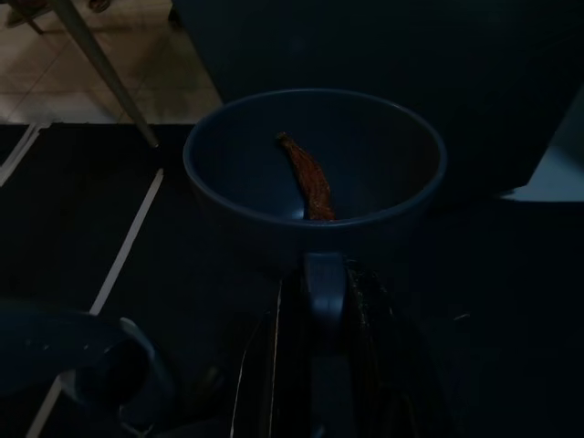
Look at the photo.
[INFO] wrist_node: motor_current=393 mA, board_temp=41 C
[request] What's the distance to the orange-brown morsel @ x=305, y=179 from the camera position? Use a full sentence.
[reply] Judging by eye, the orange-brown morsel @ x=305, y=179 is 171 millimeters from the camera.
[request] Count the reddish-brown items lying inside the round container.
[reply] There is one reddish-brown item inside the container.
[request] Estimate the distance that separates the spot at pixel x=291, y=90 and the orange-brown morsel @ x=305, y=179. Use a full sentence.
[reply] The direct distance between the spot at pixel x=291, y=90 and the orange-brown morsel @ x=305, y=179 works out to 40 millimeters.
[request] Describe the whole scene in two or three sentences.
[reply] A dimly lit view looks down on a dark, round, open container with a long, wrinkled reddish-brown item inside it. The container is on a dark surface with thin pale lines on the left, and parts of a gripper show along the bottom. Pale floor tiles and a thin slanted leg are visible at the upper left.
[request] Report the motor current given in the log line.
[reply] The motor current is 393 mA.
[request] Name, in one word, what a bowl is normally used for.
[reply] Holding
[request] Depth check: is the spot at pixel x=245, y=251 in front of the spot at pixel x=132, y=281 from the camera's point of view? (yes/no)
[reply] Yes.
